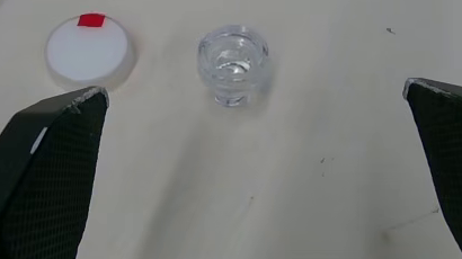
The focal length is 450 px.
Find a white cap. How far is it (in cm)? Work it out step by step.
Position in the image: (88, 48)
Endpoints: (44, 52), (134, 49)
Apparent span = √((134 - 44)² + (52 - 49)²) = 90 px
Physical span ≈ 3.8 cm
Depth = focal length × physical span / apparent span = 450 × 3.8 / 90 = 19.0 cm
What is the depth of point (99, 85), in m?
0.185
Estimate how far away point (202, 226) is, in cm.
15.6
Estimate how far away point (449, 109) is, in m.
0.086
